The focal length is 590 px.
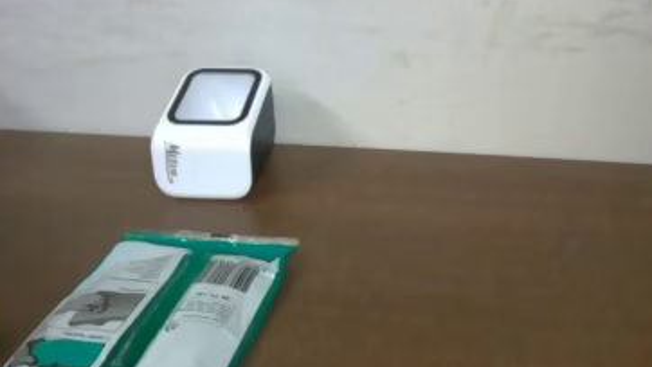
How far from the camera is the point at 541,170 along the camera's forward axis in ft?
1.856

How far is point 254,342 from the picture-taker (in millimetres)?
369

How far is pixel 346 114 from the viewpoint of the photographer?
2.072ft

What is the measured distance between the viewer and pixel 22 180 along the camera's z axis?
0.613m

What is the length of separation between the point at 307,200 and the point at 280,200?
2.4 cm

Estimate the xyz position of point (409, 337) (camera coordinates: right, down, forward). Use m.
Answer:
(0.053, 0.097, 0.360)

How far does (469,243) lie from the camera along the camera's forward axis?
45.4 cm

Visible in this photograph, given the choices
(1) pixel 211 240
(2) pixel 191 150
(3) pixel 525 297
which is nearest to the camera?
(3) pixel 525 297

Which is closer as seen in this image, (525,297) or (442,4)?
(525,297)

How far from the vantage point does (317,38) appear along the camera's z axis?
604 millimetres

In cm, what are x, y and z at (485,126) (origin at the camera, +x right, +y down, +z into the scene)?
(16.6, -5.9, 59.4)

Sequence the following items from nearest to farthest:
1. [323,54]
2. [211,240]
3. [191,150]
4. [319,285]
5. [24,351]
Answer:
1. [24,351]
2. [319,285]
3. [211,240]
4. [191,150]
5. [323,54]

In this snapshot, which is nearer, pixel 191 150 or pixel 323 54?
pixel 191 150

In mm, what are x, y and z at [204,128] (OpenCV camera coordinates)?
(-104, -47, 538)

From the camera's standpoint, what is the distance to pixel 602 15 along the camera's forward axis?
51.5cm

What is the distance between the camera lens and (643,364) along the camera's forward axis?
12.60 inches

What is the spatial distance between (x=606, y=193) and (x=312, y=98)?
0.313 meters

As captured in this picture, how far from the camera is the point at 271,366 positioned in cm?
34.9

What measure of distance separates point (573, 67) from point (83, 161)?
508 mm

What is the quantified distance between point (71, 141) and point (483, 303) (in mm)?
518

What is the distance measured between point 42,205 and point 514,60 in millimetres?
455

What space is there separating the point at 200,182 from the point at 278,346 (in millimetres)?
221

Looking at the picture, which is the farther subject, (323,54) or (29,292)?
(323,54)
